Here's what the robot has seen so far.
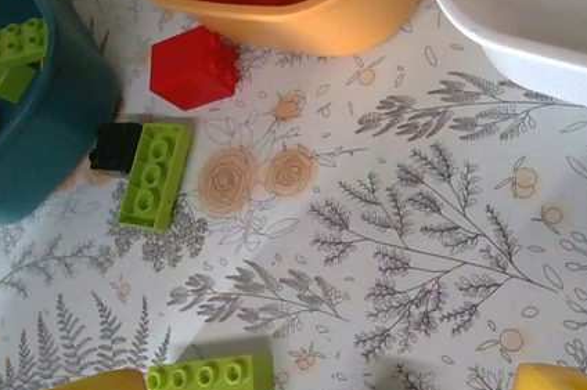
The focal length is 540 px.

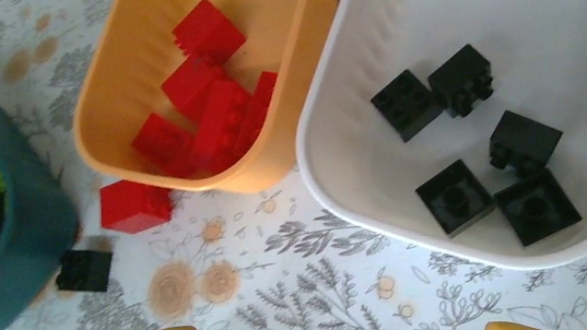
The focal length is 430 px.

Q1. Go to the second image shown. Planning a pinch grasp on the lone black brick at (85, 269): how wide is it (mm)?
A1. roughly 36 millimeters

